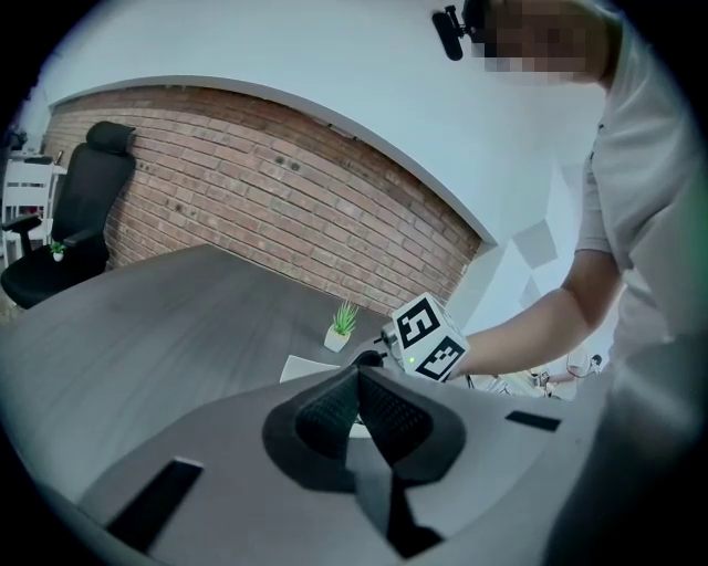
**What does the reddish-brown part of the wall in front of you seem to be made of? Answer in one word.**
Brick

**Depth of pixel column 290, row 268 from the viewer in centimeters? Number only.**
70.6

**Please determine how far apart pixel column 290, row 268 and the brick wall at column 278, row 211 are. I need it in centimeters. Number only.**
24.6

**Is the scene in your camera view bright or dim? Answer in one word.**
Bright

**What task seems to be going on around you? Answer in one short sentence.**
A person seems to be handling a device with a marker-covered cube at a table.

